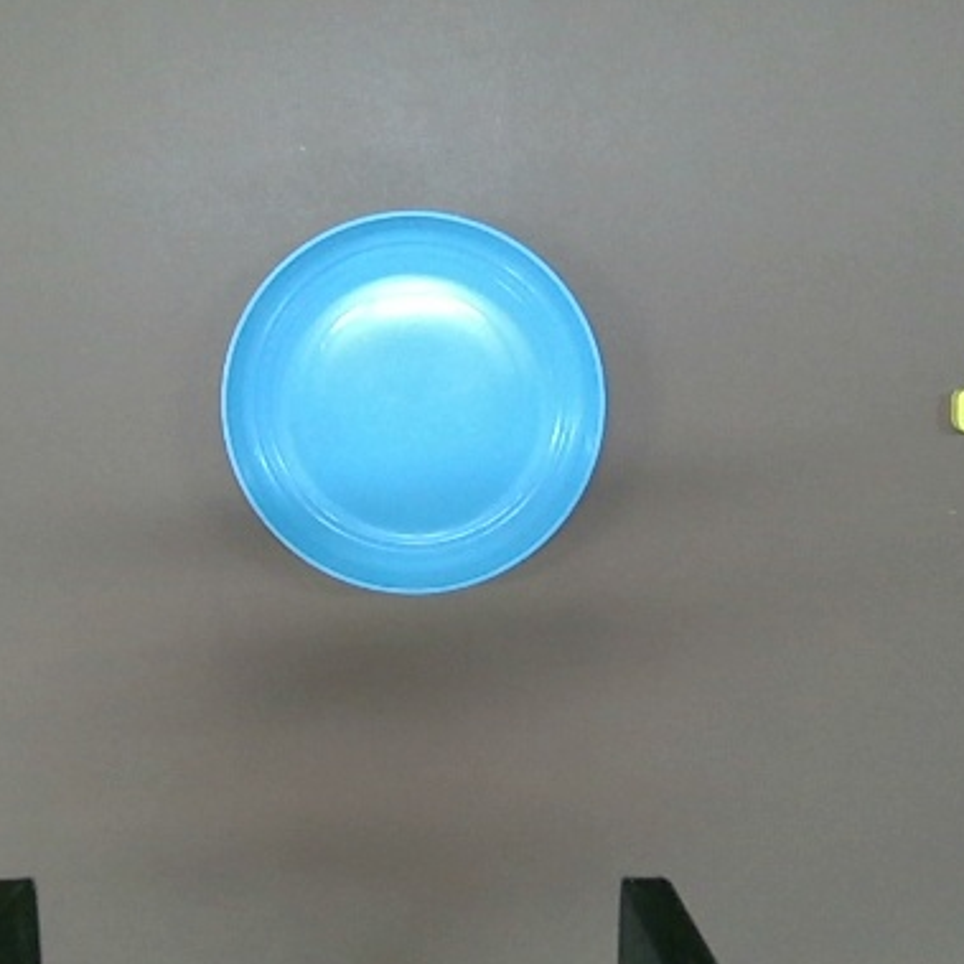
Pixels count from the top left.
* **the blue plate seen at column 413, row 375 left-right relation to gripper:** Right
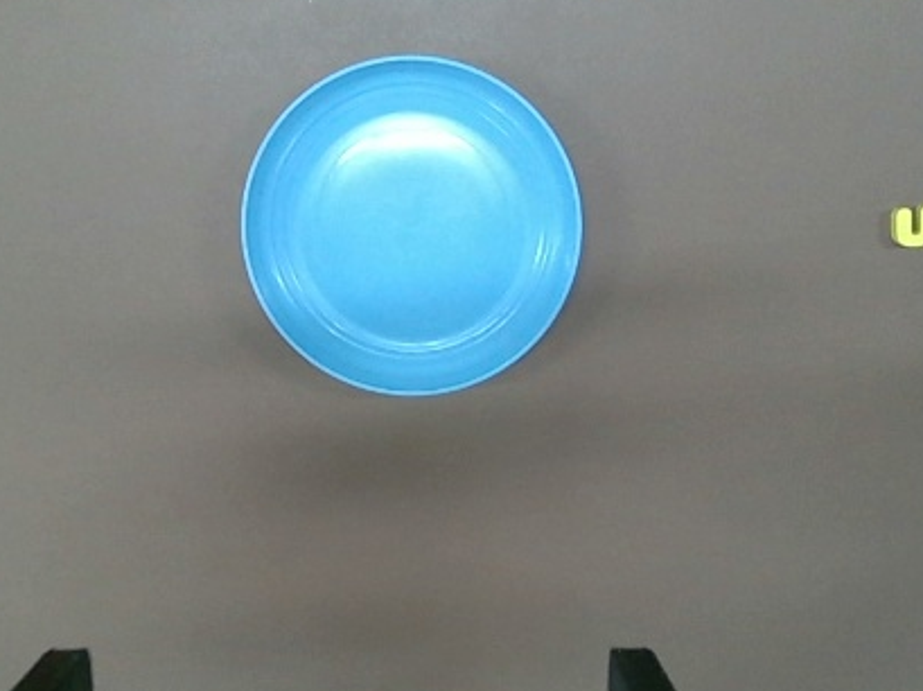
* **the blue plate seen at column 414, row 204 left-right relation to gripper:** Right
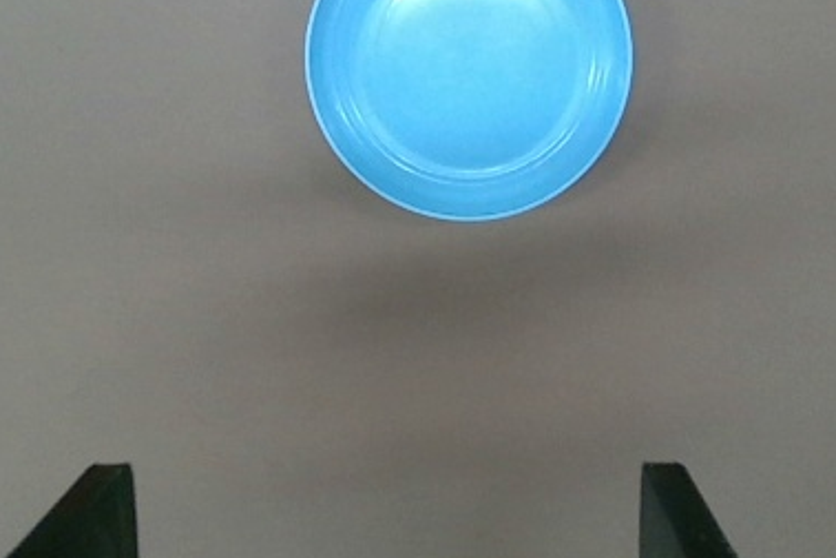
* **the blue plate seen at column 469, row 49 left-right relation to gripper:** Right
